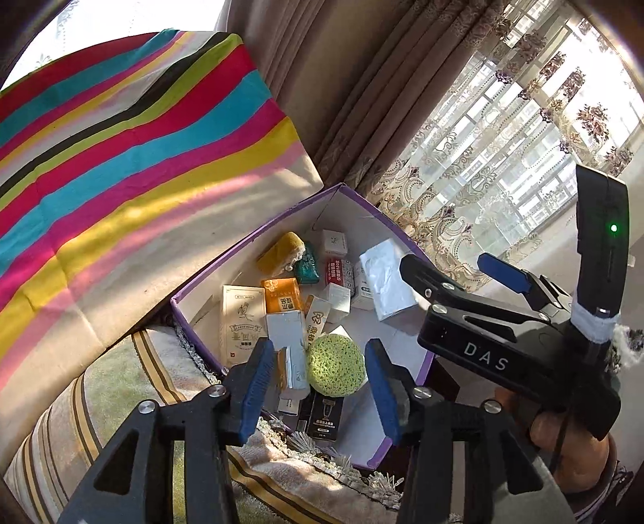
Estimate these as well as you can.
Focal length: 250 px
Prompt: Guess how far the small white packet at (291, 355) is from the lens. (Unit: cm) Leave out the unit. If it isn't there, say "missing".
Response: 26.3

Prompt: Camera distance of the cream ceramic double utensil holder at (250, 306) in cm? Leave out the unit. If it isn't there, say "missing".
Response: missing

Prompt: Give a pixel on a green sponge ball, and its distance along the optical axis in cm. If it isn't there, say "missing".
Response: (335, 365), 28.0 cm

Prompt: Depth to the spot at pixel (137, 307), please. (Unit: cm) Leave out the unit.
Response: 16.8

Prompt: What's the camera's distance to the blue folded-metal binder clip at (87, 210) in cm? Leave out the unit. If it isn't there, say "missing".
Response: missing

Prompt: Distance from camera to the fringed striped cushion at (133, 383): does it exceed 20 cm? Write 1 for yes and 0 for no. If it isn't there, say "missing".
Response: 0

